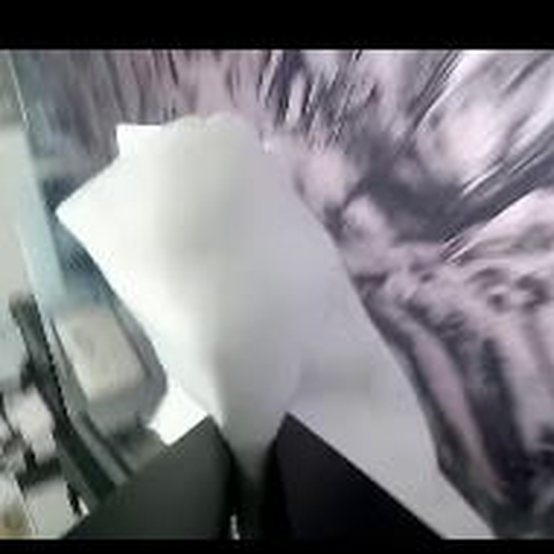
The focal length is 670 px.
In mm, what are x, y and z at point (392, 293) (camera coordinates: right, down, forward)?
(49, 7, 289)

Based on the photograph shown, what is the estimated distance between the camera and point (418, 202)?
25.9cm

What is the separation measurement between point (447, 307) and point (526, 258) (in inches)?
1.79

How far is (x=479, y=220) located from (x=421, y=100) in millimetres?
46

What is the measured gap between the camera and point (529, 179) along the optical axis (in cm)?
21.4

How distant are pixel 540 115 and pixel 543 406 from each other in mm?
99

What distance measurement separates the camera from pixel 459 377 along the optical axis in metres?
0.269

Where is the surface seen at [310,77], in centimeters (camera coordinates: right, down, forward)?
(1.4, -8.4, 29.1)

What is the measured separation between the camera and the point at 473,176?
23.2 cm

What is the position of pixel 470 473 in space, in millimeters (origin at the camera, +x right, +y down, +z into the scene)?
(81, 82, 279)

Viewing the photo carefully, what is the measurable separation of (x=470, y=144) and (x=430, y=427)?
4.95 inches

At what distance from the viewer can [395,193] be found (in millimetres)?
269

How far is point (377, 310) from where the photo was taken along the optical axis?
0.302 meters

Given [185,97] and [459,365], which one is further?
[185,97]

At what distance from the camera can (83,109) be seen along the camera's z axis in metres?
0.572

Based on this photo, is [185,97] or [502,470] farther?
[185,97]

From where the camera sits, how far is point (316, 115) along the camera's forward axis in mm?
297

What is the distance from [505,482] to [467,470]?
19mm

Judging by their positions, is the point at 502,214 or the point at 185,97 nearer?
the point at 502,214

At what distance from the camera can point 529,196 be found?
0.709ft

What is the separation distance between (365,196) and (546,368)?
0.327 feet
